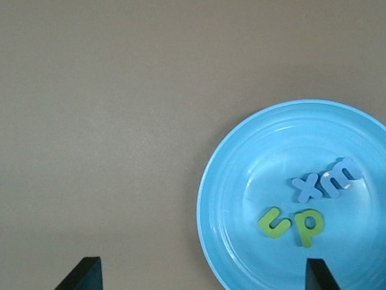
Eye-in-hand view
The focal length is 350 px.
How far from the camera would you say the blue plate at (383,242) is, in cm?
29.4

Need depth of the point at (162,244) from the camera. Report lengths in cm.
33.6

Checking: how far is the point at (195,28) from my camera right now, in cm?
34.4

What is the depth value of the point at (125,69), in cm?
35.2

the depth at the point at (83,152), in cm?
35.4

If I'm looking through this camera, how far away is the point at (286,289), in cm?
30.7

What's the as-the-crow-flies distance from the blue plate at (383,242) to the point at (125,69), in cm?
29.3

